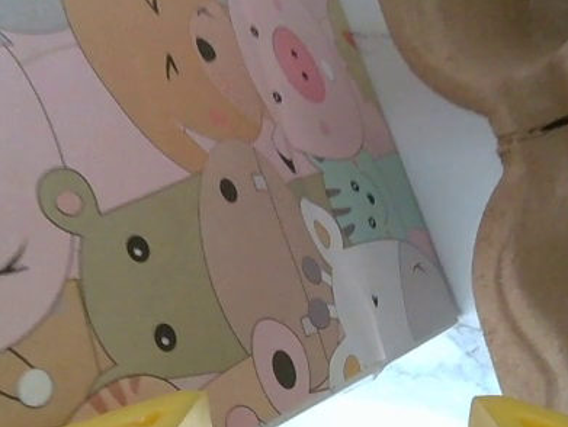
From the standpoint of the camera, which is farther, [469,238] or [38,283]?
[469,238]

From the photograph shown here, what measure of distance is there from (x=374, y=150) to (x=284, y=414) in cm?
10.3

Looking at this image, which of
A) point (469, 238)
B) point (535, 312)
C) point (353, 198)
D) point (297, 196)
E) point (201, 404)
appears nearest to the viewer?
point (201, 404)

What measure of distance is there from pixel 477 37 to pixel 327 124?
5.5 cm

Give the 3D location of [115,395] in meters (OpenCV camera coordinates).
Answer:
(-0.027, 0.030, 0.097)

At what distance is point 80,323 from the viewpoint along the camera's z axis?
9.6 centimetres

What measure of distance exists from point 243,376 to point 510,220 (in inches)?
2.71

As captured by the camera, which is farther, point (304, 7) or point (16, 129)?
point (304, 7)

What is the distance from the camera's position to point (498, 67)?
0.135m

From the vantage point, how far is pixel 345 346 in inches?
5.77

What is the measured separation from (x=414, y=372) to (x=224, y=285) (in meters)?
0.119

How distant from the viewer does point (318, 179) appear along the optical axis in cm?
16.5

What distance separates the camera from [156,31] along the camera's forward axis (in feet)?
0.438

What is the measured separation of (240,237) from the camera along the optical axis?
0.437ft

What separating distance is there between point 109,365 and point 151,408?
0.62 inches

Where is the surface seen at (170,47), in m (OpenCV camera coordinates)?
(-0.026, -0.039, 0.136)

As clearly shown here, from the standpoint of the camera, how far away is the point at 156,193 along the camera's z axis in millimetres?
118

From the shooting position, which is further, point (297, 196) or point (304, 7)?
point (304, 7)

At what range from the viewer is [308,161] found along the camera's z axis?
16.5 cm

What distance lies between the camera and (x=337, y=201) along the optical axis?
0.168 metres

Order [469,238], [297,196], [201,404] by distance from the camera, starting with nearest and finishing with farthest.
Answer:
[201,404] < [297,196] < [469,238]

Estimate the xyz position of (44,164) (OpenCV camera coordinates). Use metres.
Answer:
(-0.041, -0.008, 0.101)
